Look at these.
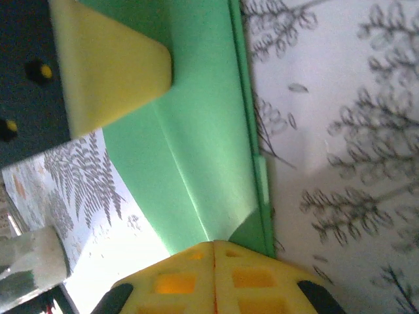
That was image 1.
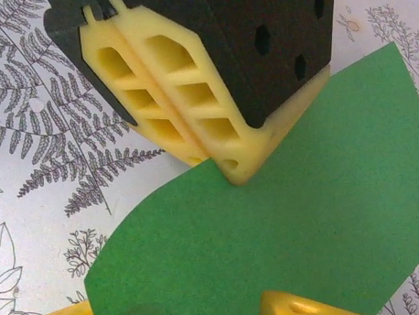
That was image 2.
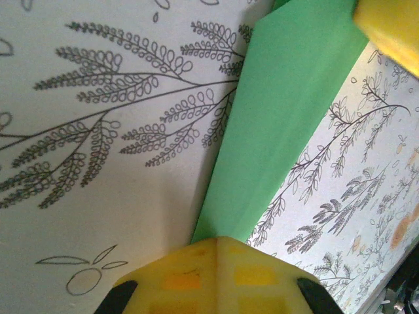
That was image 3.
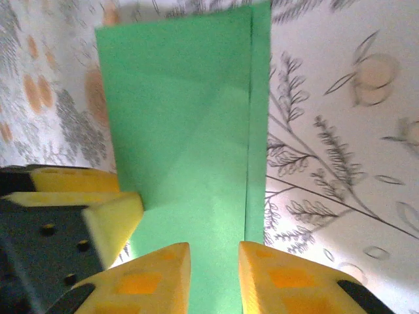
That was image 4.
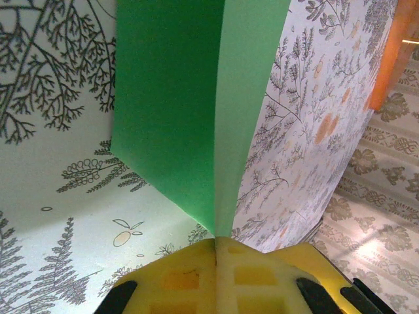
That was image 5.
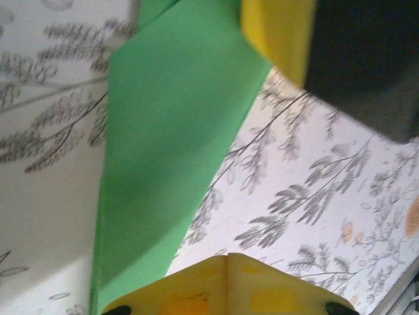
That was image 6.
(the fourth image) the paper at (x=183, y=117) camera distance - 12 cm.
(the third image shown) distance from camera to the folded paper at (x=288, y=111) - 9 cm.
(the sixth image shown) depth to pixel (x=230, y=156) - 13 cm.
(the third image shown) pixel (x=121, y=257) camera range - 7 cm.
